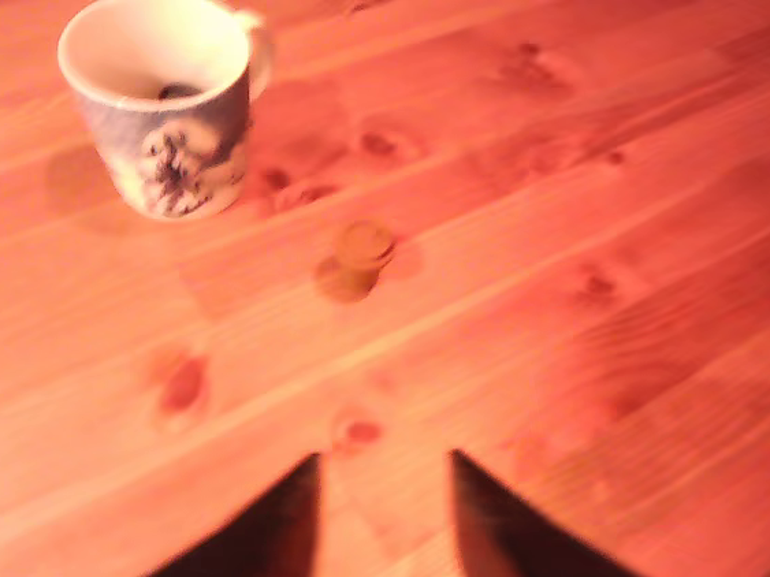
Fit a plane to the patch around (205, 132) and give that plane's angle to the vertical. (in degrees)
Approx. 4°
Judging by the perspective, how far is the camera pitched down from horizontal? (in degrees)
Approx. 56°
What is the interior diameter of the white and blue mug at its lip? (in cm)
Approx. 7.6 centimeters
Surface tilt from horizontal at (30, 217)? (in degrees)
Approx. 0°
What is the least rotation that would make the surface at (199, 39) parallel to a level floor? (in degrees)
Approx. 81°
